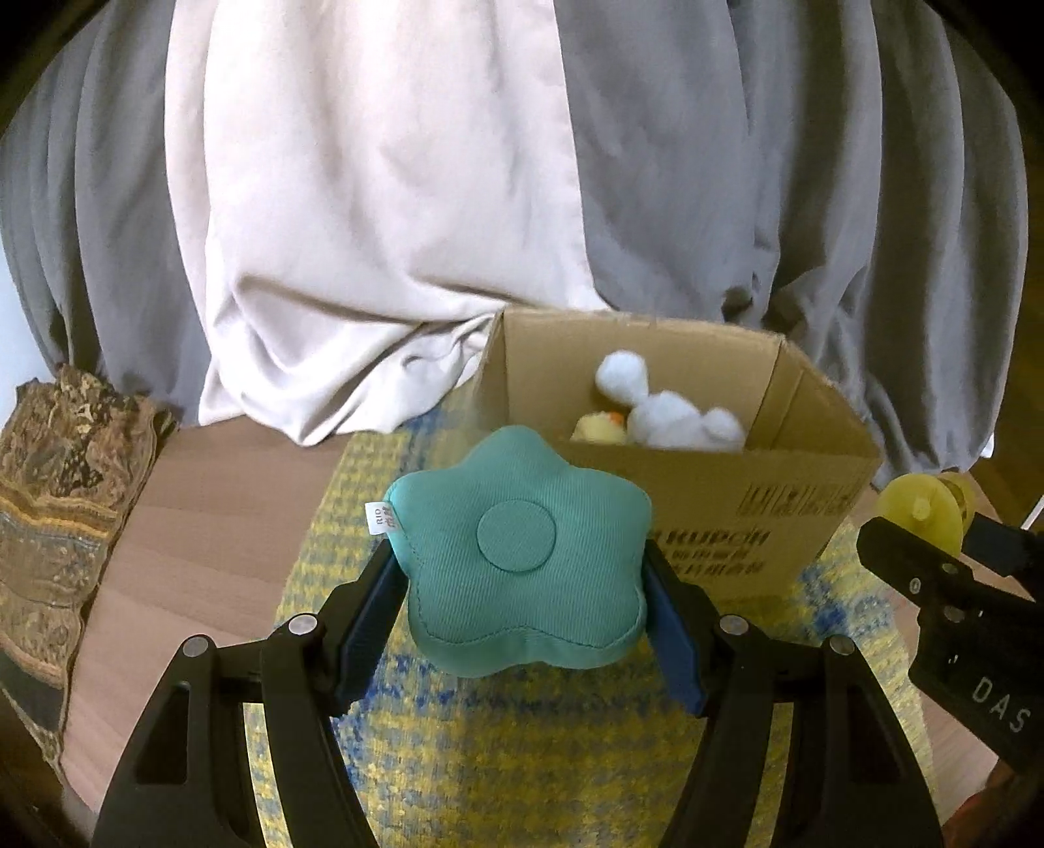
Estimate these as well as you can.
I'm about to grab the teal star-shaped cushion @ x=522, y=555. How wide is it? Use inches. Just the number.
2.6
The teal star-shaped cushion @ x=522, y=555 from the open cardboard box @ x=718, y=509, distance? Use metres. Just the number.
0.131
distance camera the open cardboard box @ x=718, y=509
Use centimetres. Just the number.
18.4
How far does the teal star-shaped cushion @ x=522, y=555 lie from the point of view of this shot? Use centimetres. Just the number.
9.9
